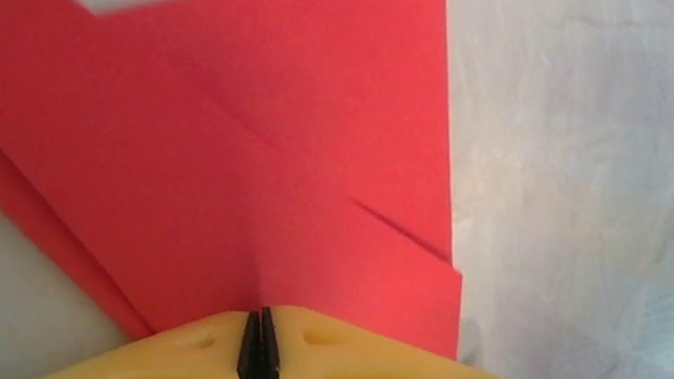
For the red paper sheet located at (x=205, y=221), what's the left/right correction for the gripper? 0.7 cm to the left
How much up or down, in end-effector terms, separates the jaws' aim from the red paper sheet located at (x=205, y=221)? 2.2 cm up
